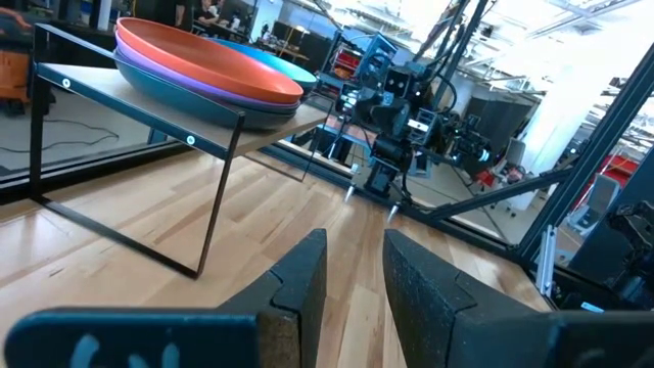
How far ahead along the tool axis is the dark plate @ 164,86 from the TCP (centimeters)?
23.6 cm
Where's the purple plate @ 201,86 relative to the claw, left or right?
left
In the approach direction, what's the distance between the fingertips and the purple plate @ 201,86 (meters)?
0.245 m
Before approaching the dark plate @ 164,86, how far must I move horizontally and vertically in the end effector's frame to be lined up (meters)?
left by 0.171 m, up by 0.038 m
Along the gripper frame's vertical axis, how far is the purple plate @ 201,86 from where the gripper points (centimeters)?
up by 3.7 cm
